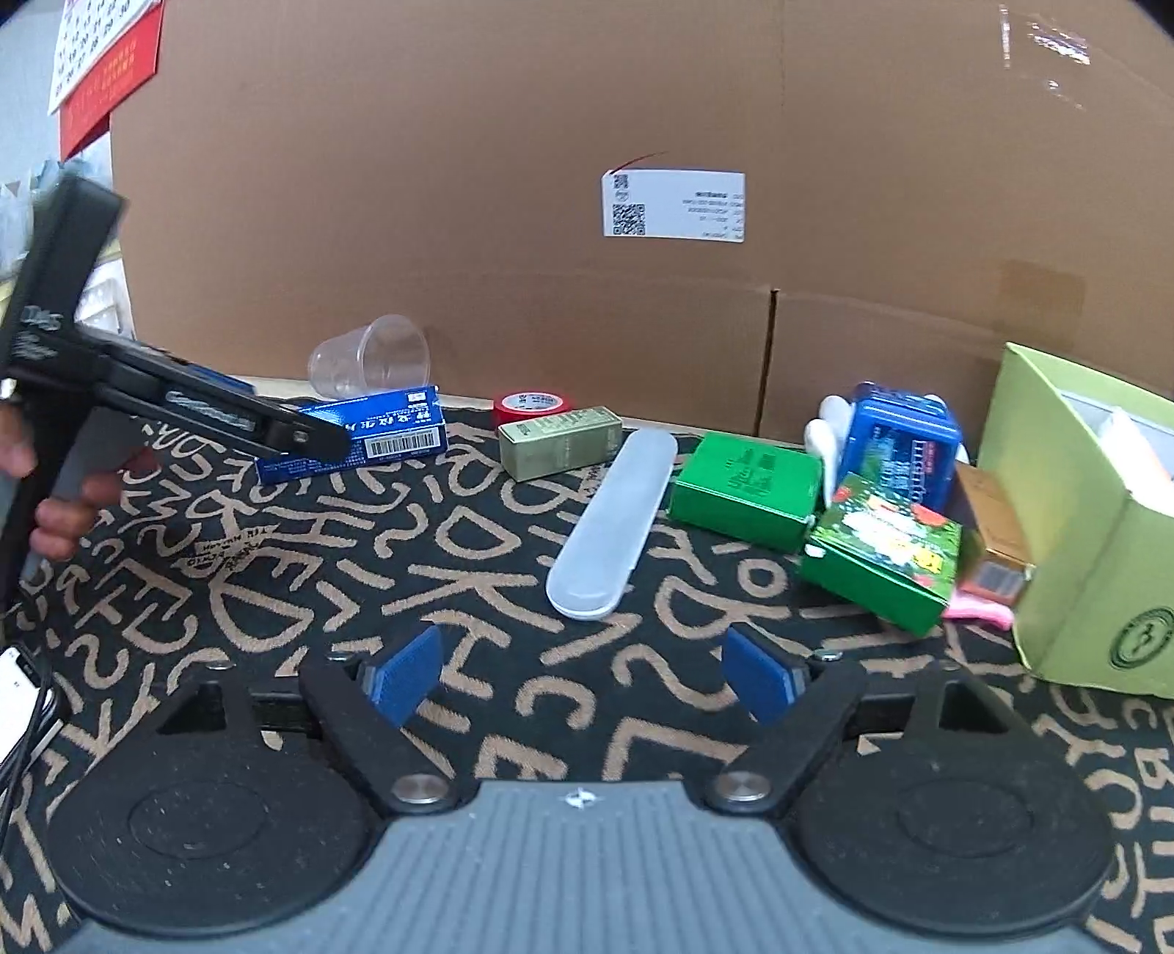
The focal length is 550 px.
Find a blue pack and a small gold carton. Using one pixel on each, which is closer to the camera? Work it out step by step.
Blue pack: at (899, 445), depth ≈ 21.8 cm
Small gold carton: at (562, 441), depth ≈ 27.7 cm
Comparison: 21.8 < 27.7
Answer: blue pack
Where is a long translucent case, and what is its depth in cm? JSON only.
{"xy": [613, 514], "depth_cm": 23.9}
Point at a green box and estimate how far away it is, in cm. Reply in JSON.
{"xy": [745, 481], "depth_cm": 24.3}
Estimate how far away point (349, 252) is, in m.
0.347
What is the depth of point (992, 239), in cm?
22.3
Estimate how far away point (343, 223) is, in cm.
33.5
